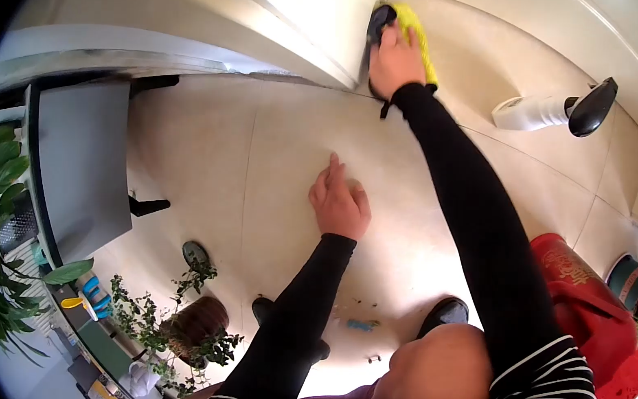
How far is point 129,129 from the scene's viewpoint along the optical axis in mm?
621

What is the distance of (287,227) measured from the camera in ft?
1.839

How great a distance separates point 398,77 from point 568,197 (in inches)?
16.90

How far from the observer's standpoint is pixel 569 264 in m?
0.266

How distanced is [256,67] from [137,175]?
60.7 cm

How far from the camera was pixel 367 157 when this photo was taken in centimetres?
46.2

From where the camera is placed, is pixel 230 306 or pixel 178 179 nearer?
pixel 178 179

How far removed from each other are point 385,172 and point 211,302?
0.638 m

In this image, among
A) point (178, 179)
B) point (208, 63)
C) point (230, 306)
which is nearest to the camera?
point (208, 63)

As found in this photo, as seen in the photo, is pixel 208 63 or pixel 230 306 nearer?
pixel 208 63

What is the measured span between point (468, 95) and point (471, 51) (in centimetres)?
8.8

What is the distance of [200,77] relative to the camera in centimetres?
50.7

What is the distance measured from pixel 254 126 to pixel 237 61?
0.565ft

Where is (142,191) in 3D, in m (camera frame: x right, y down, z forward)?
(-0.587, -0.035, 0.678)

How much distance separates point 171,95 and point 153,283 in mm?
677

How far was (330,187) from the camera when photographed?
0.451 m

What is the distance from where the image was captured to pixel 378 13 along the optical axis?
1.069ft

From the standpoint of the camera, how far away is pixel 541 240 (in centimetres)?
36.3

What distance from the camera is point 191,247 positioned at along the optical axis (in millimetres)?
648

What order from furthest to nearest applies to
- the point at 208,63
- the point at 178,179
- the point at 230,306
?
the point at 230,306, the point at 178,179, the point at 208,63

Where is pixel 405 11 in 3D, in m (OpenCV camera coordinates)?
(0.145, -0.344, 0.338)

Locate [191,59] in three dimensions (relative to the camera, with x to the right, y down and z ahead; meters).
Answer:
(-0.183, -0.198, 0.279)
